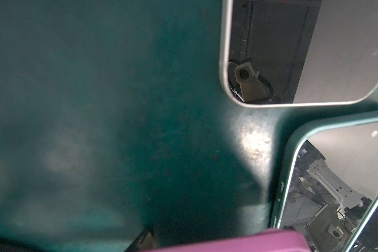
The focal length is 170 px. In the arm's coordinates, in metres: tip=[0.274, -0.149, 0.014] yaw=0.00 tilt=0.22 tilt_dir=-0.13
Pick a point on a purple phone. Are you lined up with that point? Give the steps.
Purple phone: at (210, 249)
Spot straight below the gripper: (208, 224)
Gap right in the picture ≈ -0.006 m
Gap up in the picture ≈ 0.030 m, ignoring height (the point only appears below the landing spot because of the viewpoint)
Picture right, in the arm's axes = (cos(yaw), sin(yaw)) = (cos(0.00), sin(0.00)) = (1.000, 0.000)
Picture up, in the arm's axes = (-sin(yaw), cos(yaw)) = (0.000, 1.000)
Move = gap right * picture right + gap up * picture up = -0.006 * (1.000, 0.000) + 0.030 * (0.000, 1.000) = (-0.006, 0.030) m
Goal = tip + move = (0.274, -0.149) + (-0.006, 0.030) = (0.268, -0.119) m
Distance to move = sqrt((-0.006)^2 + 0.030^2) = 0.031 m
Lined up (within 0.02 m)? 0.031 >= 0.02, so no
